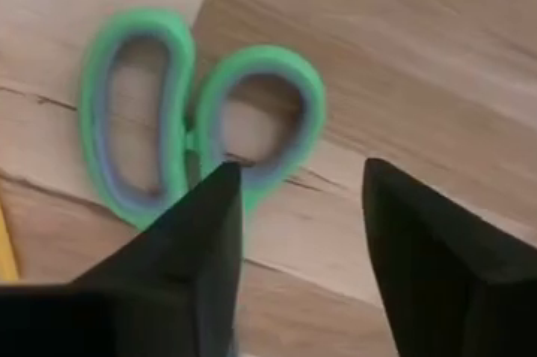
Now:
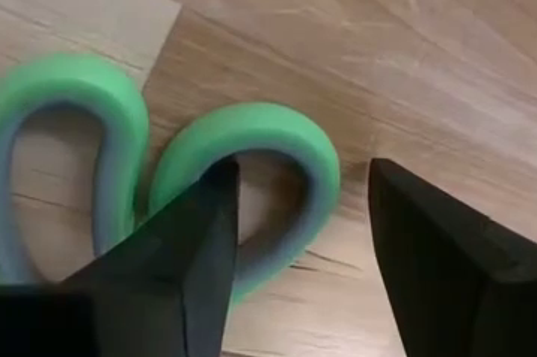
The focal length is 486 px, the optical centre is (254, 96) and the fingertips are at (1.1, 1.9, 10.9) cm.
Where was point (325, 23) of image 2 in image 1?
out of view
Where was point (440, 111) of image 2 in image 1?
[398, 56]
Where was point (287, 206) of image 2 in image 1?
[288, 129]
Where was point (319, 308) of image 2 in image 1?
[318, 225]
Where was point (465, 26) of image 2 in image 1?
out of view
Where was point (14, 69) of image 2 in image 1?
[110, 20]
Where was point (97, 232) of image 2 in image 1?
[159, 136]
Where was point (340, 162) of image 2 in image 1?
[326, 94]
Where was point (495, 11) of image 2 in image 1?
out of view
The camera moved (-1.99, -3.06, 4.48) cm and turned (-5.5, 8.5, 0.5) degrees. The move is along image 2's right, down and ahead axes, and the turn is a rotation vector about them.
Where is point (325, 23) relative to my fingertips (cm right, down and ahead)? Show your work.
Match in image 1: out of view, so can't triangulate
Depth ≈ 9.4 cm
Right of the camera = (x - centre x) × depth / focal length = (325 - 254) × 9.4 / 486 = 1.4 cm
Down from the camera = (y - centre y) × depth / focal length = (23 - 96) × 9.4 / 486 = -1.4 cm
Offset = (right, down, depth) - fingertips = (1.4, -1.4, 9.4) - (1.1, 1.9, 10.9) = (0.3, -3.3, -1.5) cm
Is that point where the fingertips would close? no
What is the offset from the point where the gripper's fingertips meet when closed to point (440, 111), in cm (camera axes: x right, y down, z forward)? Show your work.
Match in image 1: (398, 56)
Lens distortion: small
Without the rotation = (398, 56) rotated by (5.5, -8.5, -0.5) degrees = (323, 10)
Parallax in x = 323 - 440 = -117 px
Pixels from centre = 323 - 254 = 69 px
Depth = (focal length × move right - pixels from centre × move ahead) / parallax = (486 × (-1.99) - 69 × 4.48) / (-117) = (-967.14 - 309.12) / (-117) = -1276.26 / (-117) = 10.9 cm
Right of the camera = (x - centre x) × depth / focal length = (440 - 254) × 10.9 / 486 = 4.2 cm
Down from the camera = (y - centre y) × depth / focal length = (111 - 96) × 10.9 / 486 = 0.3 cm
Offset = (right, down, depth) - fingertips = (4.2, 0.3, 10.9) - (1.1, 1.9, 10.9) = (3.1, -1.6, 0.0) cm
Is that point where the fingertips would close? maybe
